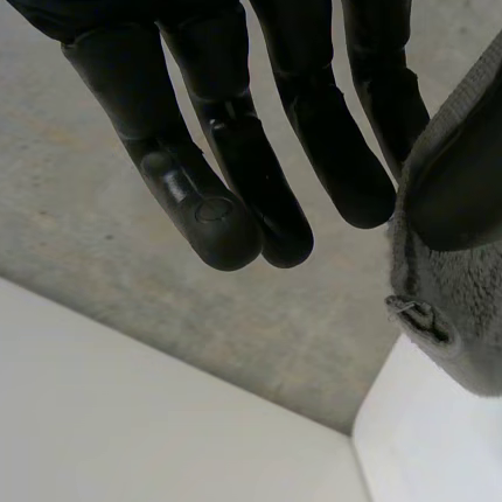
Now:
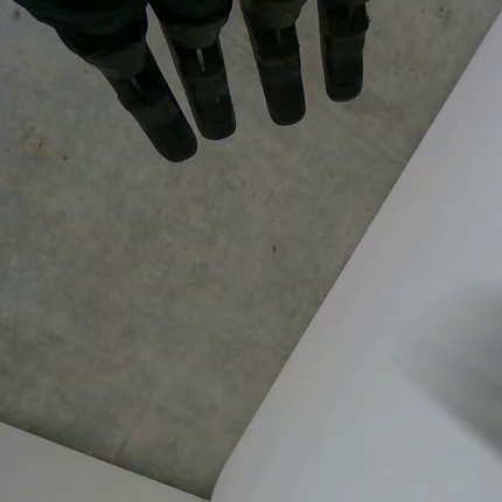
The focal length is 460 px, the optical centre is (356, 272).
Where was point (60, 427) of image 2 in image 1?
[231, 372]
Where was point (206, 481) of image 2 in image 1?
[345, 421]
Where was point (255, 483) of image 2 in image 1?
[399, 411]
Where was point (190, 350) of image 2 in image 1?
[330, 308]
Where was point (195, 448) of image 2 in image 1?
[335, 392]
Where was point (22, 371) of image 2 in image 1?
[203, 326]
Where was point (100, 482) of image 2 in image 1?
[268, 414]
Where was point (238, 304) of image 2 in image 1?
[368, 267]
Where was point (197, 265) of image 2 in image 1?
[334, 235]
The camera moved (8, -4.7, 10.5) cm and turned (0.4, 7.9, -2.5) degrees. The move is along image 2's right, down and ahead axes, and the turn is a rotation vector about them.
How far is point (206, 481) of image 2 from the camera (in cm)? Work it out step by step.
Match in image 1: (345, 421)
Lens distortion: small
Without the rotation = (345, 421) rotated by (-0.4, -7.9, 2.5) degrees = (274, 425)
Disparity in x = 274 − 206 = 68 px
Pixels from centre = 274 − 356 = -82 px
Depth = (focal length × move right − pixels from centre × move ahead) / disparity = (460 × 8 − (-82) × 10.5) / 68 = (3680 − (-861)) / 68 = 4541 / 68 = 66.8 cm
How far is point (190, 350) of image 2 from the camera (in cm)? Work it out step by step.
Match in image 1: (330, 308)
Lens distortion: small
Without the rotation = (330, 308) rotated by (-0.4, -7.9, 2.5) degrees = (264, 309)
Disparity in x = 264 − 190 = 74 px
Pixels from centre = 264 − 356 = -92 px
Depth = (focal length × move right − pixels from centre × move ahead) / disparity = (460 × 8 − (-92) × 10.5) / 74 = (3680 − (-966)) / 74 = 4646 / 74 = 62.8 cm
